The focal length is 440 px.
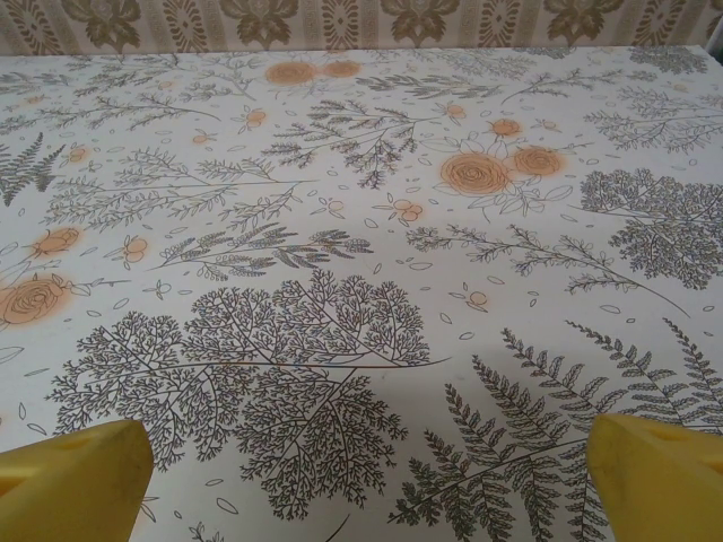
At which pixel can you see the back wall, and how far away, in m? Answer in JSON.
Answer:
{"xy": [339, 23], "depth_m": 0.398}

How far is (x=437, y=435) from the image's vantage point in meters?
0.164

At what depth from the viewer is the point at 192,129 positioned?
30.1cm

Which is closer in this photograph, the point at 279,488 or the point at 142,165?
the point at 279,488

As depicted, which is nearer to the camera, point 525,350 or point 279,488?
point 279,488

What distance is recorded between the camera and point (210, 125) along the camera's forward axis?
30.4 centimetres

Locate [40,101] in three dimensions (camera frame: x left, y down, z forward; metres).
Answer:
(0.247, -0.129, 0.332)

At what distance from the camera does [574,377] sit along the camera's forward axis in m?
0.178

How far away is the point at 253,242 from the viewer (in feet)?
0.757

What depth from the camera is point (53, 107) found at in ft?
1.066

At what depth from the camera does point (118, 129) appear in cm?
30.4

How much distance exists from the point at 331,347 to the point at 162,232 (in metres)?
0.119

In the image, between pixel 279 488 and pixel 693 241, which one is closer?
pixel 279 488

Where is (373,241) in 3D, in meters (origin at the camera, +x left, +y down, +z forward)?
(-0.004, -0.015, 0.230)

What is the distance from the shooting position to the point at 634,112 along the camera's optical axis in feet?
1.001

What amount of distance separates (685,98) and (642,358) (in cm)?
23.9

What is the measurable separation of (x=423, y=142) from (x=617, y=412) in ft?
0.625

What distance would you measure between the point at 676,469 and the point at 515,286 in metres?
0.144
